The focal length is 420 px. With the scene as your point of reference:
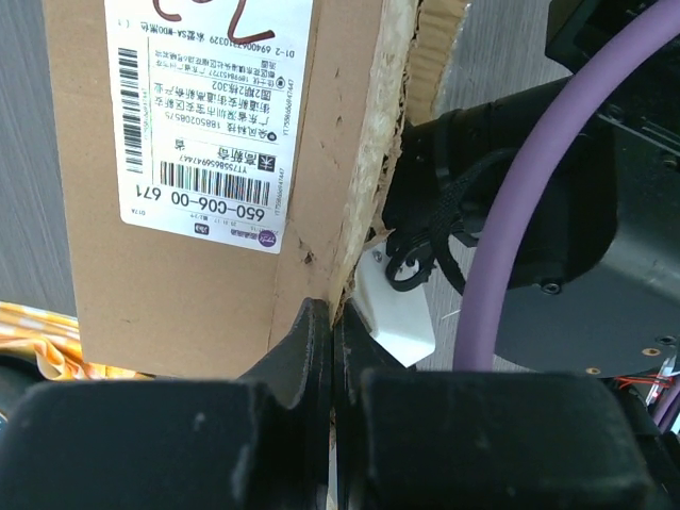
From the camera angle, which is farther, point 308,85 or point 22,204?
point 22,204

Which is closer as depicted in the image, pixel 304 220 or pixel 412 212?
pixel 304 220

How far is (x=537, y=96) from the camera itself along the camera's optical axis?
16.4 cm

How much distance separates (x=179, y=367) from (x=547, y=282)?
15.2 cm

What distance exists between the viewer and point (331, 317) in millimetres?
124

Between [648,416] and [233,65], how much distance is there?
0.418 m

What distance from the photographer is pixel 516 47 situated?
283 mm

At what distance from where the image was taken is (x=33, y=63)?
1.096 feet

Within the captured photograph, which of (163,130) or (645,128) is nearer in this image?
(645,128)

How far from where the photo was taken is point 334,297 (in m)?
0.132

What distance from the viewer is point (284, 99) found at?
5.20 inches

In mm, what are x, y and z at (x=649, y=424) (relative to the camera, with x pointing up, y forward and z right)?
(-138, 334, 252)

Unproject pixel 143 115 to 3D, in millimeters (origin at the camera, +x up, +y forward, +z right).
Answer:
(46, 139, -66)

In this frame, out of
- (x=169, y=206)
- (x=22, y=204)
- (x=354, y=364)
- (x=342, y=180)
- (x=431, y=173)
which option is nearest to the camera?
(x=354, y=364)

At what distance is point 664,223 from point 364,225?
7.6cm

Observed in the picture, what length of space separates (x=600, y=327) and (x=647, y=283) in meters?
0.021

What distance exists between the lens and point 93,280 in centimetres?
16.7

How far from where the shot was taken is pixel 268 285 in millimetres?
162

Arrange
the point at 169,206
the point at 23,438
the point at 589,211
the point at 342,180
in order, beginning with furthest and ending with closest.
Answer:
the point at 169,206, the point at 342,180, the point at 589,211, the point at 23,438

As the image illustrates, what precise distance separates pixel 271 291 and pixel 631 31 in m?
0.130

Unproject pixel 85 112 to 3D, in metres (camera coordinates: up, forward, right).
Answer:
(0.047, 0.138, -0.085)

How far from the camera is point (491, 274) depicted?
0.250 ft

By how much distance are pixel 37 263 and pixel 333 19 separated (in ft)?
1.430
